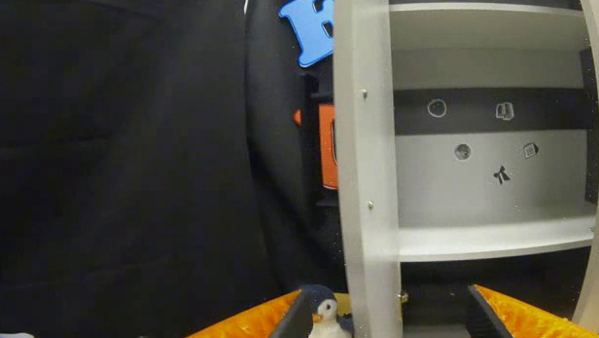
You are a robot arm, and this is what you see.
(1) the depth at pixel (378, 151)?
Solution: 28.8 centimetres
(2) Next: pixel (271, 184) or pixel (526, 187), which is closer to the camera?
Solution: pixel (526, 187)
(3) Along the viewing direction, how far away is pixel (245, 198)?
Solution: 98.7 centimetres
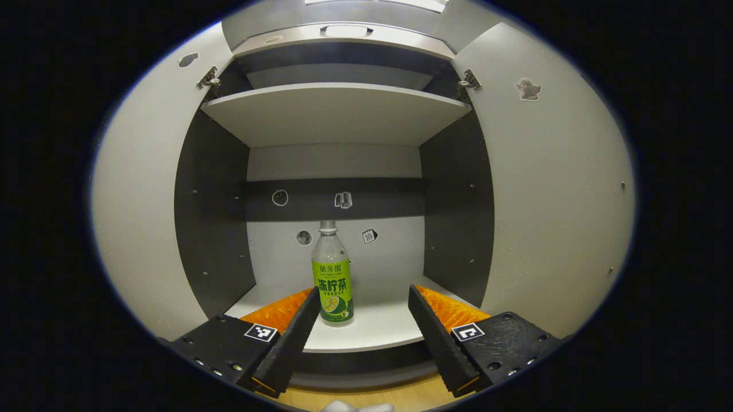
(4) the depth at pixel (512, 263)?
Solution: 18.3 centimetres
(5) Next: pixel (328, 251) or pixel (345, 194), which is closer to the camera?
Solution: pixel (328, 251)
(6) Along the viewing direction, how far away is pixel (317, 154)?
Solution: 44.0 centimetres
